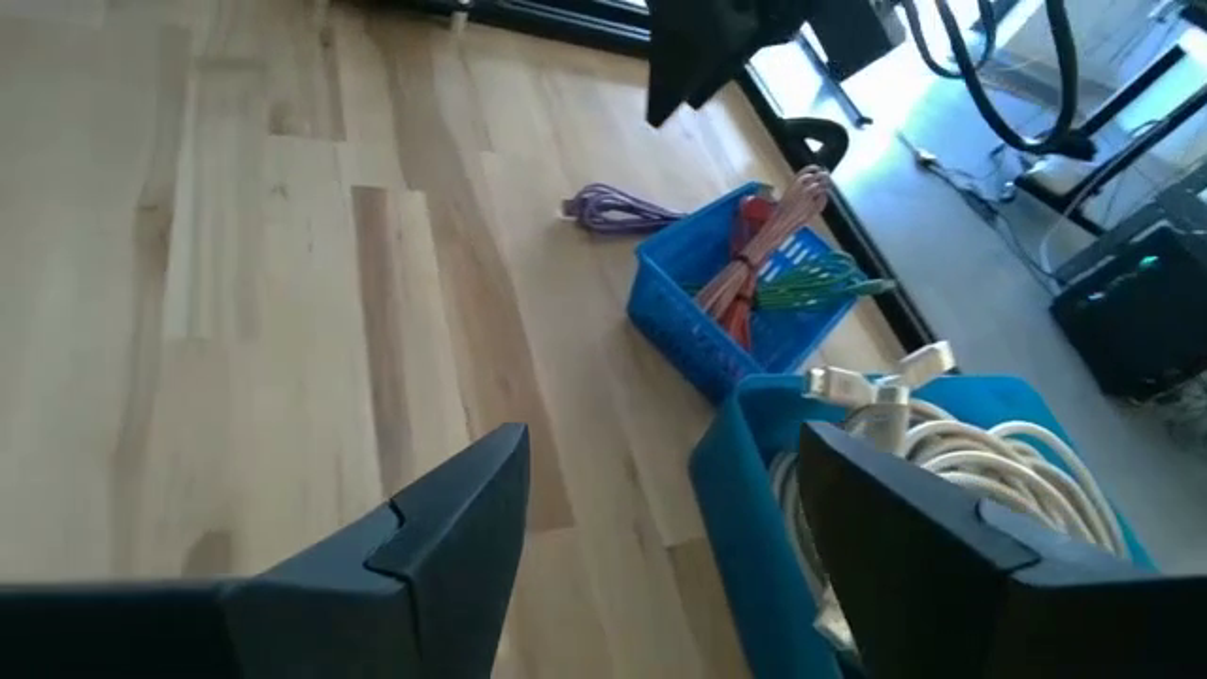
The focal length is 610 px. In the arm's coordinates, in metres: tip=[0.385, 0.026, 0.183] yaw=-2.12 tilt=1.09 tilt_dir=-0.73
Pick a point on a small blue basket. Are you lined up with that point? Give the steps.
Small blue basket: at (685, 253)
Spot straight below the gripper: (488, 672)
Offset right in the image ≈ 0.090 m
Offset up in the image ≈ 0.244 m
Image right, in the arm's axes = (cos(yaw), sin(yaw)) = (cos(-2.12), sin(-2.12)) = (-0.522, -0.853)
Image up, in the arm's axes = (-sin(yaw), cos(yaw)) = (0.853, -0.522)
Move = offset right × image right + offset up × image up = 0.090 × (-0.522, -0.853) + 0.244 × (0.853, -0.522) = (0.161, -0.204) m
New position = tip + move = (0.385, 0.026) + (0.161, -0.204) = (0.546, -0.178) m
Length of the move = √(0.161² + (-0.204)²) = 0.260 m
Lined up (within 0.02 m)? 0.260 ≥ 0.02, so no
